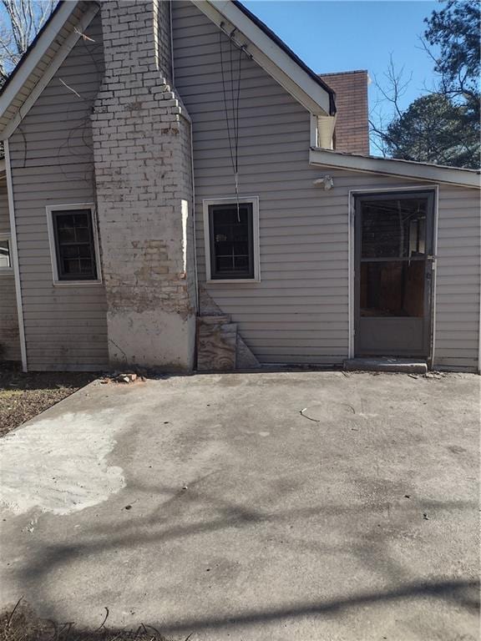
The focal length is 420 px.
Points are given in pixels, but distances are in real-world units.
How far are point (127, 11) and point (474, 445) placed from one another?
21.9 feet

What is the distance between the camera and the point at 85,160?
652cm

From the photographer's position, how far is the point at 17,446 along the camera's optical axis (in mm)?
3844

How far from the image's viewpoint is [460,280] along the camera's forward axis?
5.77 m

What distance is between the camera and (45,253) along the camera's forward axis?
680 centimetres

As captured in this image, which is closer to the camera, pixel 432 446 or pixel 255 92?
pixel 432 446

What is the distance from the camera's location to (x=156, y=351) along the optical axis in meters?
6.16

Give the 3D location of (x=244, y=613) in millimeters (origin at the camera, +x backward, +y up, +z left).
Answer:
(-1935, -1356, -17)

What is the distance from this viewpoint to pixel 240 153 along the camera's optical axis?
617 centimetres

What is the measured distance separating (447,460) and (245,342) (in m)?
3.57

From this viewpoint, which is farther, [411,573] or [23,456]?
[23,456]

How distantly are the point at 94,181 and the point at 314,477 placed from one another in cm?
551

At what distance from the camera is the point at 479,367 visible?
5.83 metres

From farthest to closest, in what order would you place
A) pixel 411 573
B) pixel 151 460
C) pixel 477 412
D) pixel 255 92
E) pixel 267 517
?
pixel 255 92
pixel 477 412
pixel 151 460
pixel 267 517
pixel 411 573

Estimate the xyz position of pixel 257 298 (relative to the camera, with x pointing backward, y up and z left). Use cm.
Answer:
(-637, 34, -26)

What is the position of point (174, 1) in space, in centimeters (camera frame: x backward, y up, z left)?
(-607, 463, 96)

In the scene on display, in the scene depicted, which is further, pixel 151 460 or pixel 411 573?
pixel 151 460

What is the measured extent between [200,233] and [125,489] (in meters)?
4.21

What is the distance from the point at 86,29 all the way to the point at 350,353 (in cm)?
628

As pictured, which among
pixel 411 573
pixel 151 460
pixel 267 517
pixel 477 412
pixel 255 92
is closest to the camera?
pixel 411 573

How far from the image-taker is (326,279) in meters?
6.15

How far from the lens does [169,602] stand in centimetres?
202

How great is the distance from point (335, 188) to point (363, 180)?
40 cm
